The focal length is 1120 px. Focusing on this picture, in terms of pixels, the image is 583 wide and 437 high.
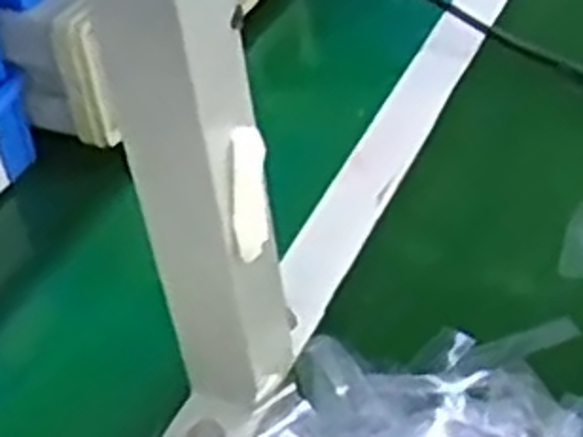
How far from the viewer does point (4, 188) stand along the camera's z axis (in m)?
0.744

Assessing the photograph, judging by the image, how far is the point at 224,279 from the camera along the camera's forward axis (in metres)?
0.509

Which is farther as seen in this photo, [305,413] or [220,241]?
[305,413]

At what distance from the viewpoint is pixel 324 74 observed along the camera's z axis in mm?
915

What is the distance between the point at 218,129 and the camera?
1.530ft

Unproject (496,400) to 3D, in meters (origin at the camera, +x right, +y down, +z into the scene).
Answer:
(0.105, 0.093, 0.558)

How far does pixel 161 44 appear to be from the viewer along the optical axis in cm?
43.9

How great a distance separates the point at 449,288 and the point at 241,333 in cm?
15.0

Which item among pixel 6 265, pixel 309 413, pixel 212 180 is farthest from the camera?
pixel 6 265

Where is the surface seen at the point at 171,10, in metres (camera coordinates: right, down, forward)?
(-0.043, -0.076, 0.425)

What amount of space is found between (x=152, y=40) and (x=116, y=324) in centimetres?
32.8

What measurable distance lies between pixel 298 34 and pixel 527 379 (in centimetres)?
45.4

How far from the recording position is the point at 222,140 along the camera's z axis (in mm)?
469

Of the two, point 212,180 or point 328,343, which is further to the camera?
point 328,343

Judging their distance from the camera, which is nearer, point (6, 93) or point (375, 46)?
point (6, 93)

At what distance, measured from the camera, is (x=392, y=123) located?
2.424 feet

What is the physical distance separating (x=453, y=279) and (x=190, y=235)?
7.39 inches

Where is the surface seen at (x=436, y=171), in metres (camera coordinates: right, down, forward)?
(0.089, -0.029, 0.687)

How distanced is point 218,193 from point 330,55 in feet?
1.495

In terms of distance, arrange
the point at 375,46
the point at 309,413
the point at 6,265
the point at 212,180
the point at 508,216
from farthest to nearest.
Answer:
the point at 375,46
the point at 6,265
the point at 508,216
the point at 309,413
the point at 212,180

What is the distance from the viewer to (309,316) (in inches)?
24.28

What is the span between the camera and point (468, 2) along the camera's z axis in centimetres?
94.5

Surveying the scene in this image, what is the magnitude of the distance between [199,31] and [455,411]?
233 millimetres
